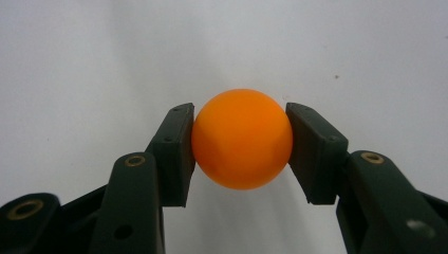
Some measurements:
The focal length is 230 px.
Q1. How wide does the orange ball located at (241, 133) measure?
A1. The span of the orange ball located at (241, 133) from edge to edge is 1.6 inches.

